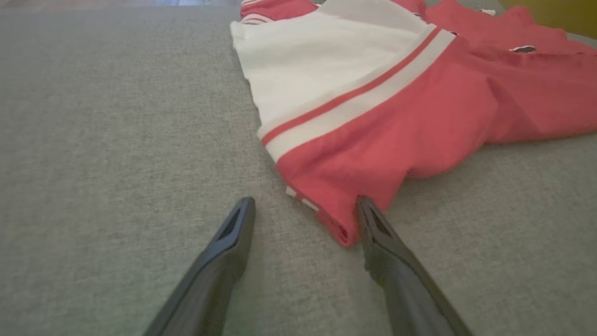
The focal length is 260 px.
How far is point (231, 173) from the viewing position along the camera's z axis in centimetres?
11.1

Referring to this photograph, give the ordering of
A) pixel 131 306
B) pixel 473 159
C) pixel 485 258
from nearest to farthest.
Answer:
1. pixel 131 306
2. pixel 485 258
3. pixel 473 159

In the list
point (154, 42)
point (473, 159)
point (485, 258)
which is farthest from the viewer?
point (154, 42)

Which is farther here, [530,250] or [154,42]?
[154,42]

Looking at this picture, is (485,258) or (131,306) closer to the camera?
(131,306)

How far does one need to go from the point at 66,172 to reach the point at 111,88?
0.191 ft

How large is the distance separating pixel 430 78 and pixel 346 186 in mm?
88

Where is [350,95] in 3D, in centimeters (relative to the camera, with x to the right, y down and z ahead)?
(2.5, -3.5, 12.7)

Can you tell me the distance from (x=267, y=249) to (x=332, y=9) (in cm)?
16.9

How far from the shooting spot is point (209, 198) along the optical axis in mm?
102

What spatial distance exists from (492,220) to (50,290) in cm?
17.0

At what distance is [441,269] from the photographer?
0.094 m

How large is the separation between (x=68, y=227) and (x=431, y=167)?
0.144 m

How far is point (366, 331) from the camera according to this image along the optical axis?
79 millimetres

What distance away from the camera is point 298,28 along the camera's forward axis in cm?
17.0

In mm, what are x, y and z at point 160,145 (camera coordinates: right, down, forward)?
(-63, -10, 117)

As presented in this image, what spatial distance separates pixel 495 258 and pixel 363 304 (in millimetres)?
61

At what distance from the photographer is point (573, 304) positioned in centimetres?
9.1

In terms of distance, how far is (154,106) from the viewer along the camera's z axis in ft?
0.437

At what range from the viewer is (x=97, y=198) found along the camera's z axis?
0.098 m

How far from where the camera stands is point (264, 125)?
0.116m

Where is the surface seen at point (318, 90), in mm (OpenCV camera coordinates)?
(11, -42, 140)
